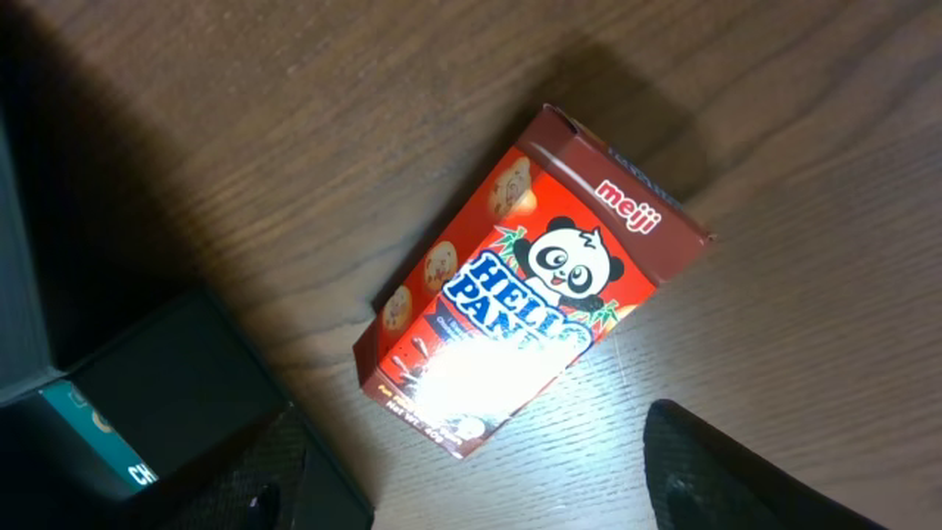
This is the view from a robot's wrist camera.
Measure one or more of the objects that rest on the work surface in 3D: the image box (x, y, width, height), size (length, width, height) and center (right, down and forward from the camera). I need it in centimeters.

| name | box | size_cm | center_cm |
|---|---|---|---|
| red snack box | [353, 106, 356, 352] | [13.8, 7.0, 4.1] | [1.4, 0.9, 20.0] |

